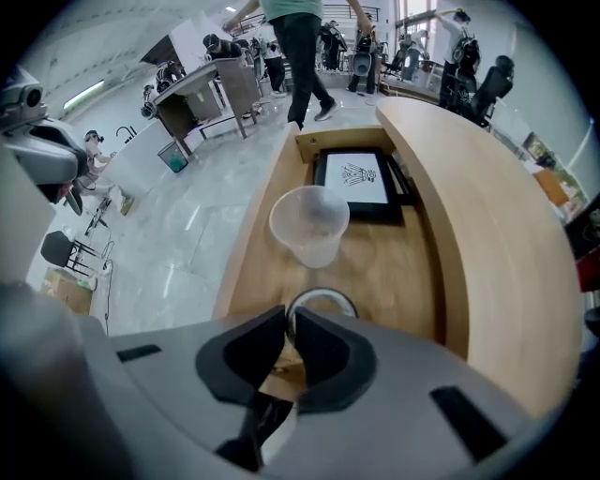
[request] Please tell me the depth of the open drawer @ (250, 239) as seen from the camera. A rough figure will do. Reply in plain English.
[reply] The camera is separated from the open drawer @ (250, 239) by 11 cm.
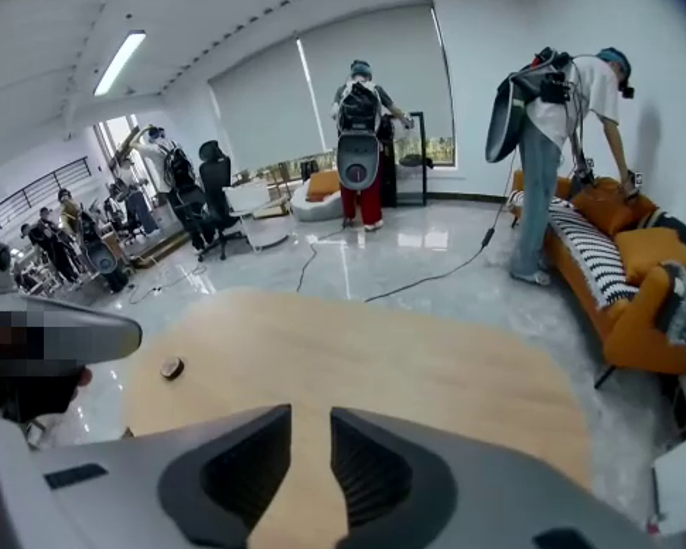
[request] Please tell me the depth of the spot at pixel (153, 262) as seen from the camera. A rough figure will do. Reply in plain English.
[reply] The camera is separated from the spot at pixel (153, 262) by 253 cm.
